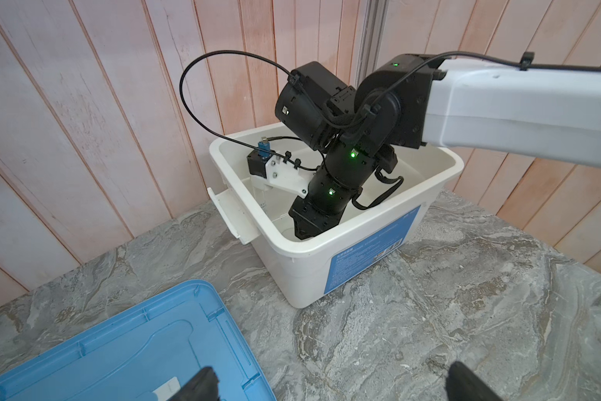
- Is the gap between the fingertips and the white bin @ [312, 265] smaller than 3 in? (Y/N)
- N
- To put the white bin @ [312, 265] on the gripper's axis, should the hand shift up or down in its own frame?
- down
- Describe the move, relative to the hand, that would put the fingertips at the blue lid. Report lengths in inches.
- left 12 in, down 8 in, forward 5 in
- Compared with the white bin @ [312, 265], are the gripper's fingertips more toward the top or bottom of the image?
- bottom
